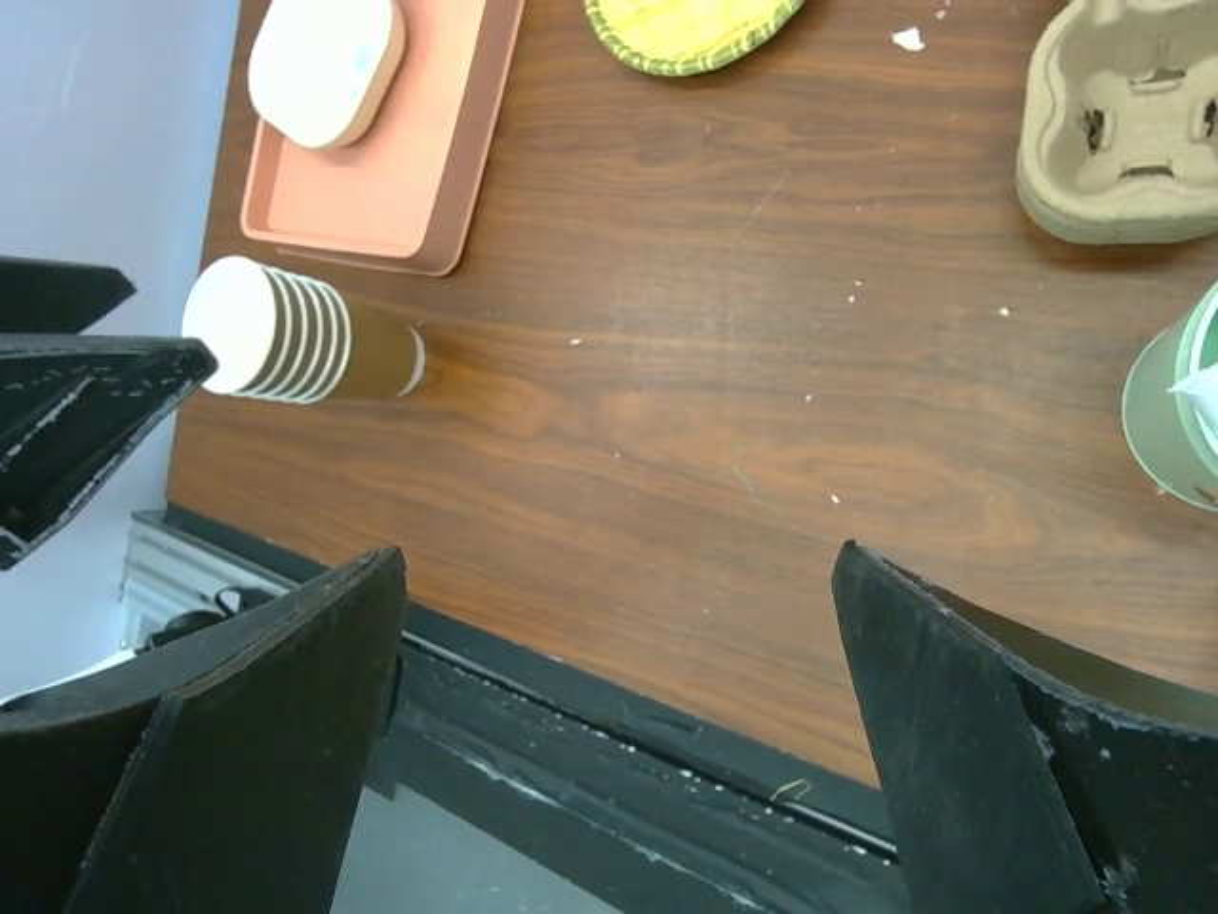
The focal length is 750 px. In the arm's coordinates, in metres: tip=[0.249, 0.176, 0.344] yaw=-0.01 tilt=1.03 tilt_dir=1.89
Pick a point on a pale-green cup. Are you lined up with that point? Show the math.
Pale-green cup: pixel (1182, 448)
Where the gripper would land if lowered straight down: (886, 534)
Gap right in the picture ≈ 0.128 m
Gap up in the picture ≈ 0.035 m
Picture right, in the arm's axes = (cos(yaw), sin(yaw)) = (cos(-0.01), sin(-0.01)) = (1.000, -0.010)
Picture up, in the arm's axes = (-sin(yaw), cos(yaw)) = (0.010, 1.000)
Move = gap right * picture right + gap up * picture up = 0.128 * (1.000, -0.010) + 0.035 * (0.010, 1.000) = (0.128, 0.034) m
Target = tip + move = (0.249, 0.176) + (0.128, 0.034) = (0.377, 0.210) m
Distance to move = sqrt(0.128^2 + 0.034^2) = 0.132 m
Lined up (within 0.02 m)? 0.132 >= 0.02, so no
